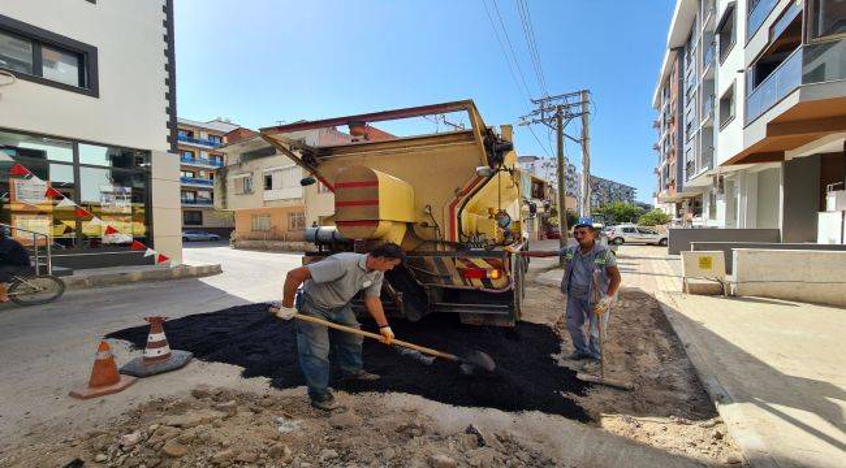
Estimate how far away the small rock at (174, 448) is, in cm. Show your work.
Endpoints: (161, 448), (188, 448)
Actual span: about 15.5 cm
Apparent span = 188 - 161 = 27 px
Focal length: about 390 px
Depth = focal length * actual span / apparent span = 390 * 15.5 / 27 = 223.9 cm
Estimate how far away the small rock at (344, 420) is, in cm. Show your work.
Endpoints: (329, 422), (358, 416)
Actual span: about 21.0 cm
Apparent span = sqrt((358 - 329)^2 + (422 - 416)^2) = 30 px
Depth = focal length * actual span / apparent span = 390 * 21.0 / 30 = 273.0 cm
